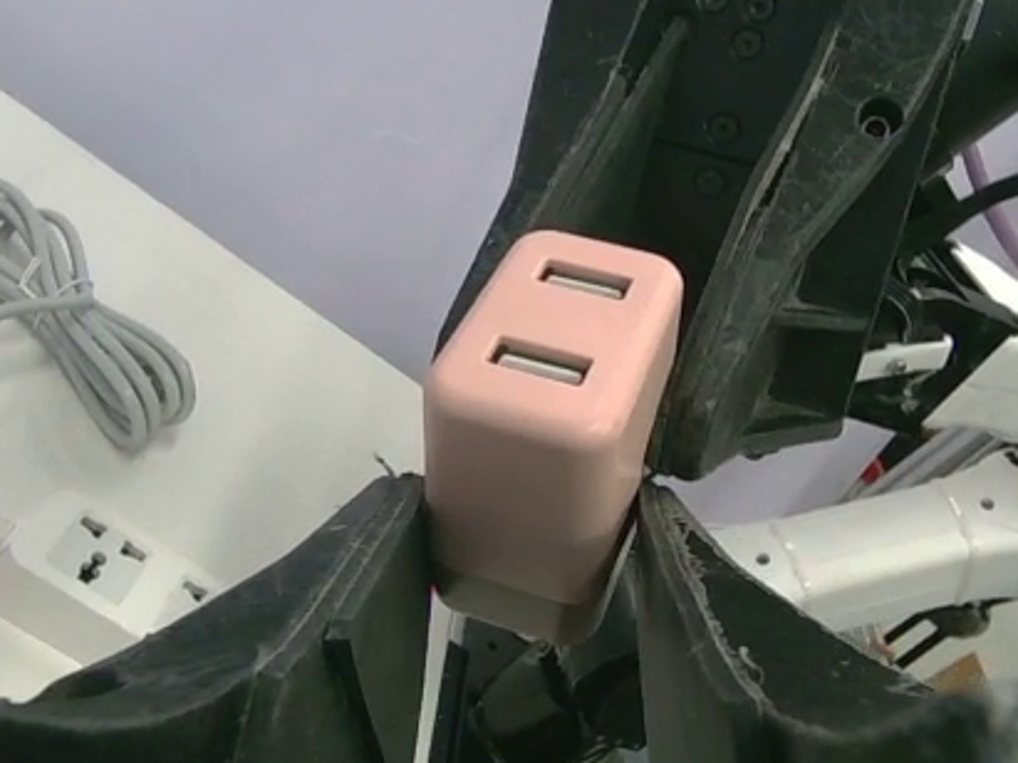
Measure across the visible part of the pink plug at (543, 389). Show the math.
Real size ≈ 5.7 cm
Edges: (484, 620), (583, 239)
Size in the image = sqrt((583 - 484)^2 + (620 - 239)^2) = 394 px
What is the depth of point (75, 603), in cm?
37.5
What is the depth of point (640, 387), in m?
0.122
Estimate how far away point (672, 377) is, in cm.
14.4
